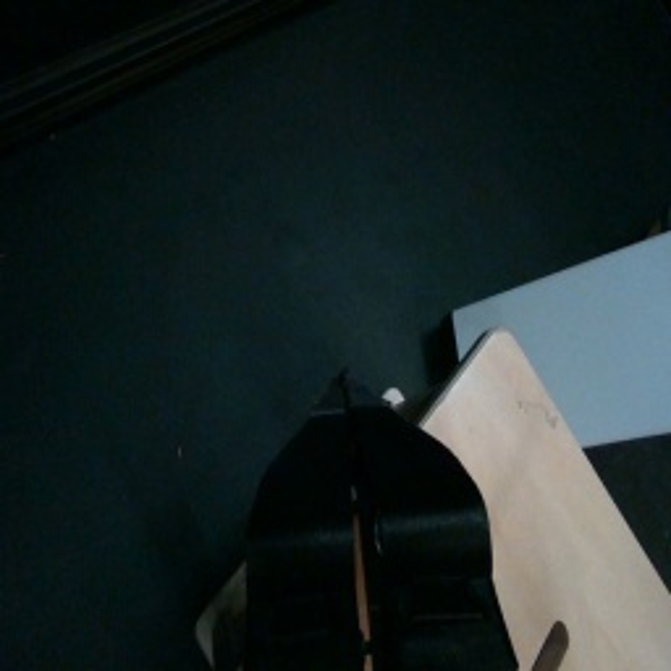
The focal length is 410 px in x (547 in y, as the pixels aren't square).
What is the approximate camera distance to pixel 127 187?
0.838ft

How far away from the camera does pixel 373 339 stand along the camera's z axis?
0.282m

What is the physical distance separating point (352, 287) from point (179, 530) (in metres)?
0.156

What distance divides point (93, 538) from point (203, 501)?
56mm

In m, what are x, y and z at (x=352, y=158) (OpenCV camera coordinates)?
(0.012, -0.101, 0.307)

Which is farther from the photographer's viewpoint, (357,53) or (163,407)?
(357,53)

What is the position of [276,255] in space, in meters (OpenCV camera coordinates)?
(-0.040, -0.042, 0.274)

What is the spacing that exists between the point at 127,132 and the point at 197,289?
3.59 inches

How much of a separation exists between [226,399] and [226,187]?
10.7 cm

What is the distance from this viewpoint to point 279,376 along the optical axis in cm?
25.9

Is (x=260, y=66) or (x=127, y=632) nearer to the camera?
(x=127, y=632)

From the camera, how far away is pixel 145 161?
0.860 ft

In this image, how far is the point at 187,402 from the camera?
240 mm

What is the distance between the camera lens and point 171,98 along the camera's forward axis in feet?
0.906

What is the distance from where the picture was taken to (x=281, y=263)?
0.274m

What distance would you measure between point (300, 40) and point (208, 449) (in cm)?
23.9

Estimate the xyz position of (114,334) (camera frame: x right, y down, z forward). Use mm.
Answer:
(-129, -2, 236)

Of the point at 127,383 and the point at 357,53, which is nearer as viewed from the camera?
the point at 127,383

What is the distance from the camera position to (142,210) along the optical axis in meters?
0.255

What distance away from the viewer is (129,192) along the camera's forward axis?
0.838 ft

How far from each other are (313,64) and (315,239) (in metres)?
0.111
